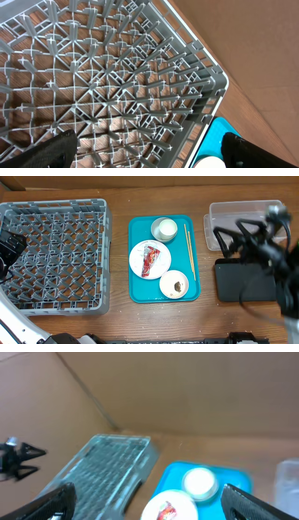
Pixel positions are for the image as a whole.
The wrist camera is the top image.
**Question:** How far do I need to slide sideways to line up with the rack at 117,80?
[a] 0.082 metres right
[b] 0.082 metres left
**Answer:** b

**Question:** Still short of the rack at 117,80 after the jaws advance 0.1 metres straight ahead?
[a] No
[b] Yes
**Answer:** b

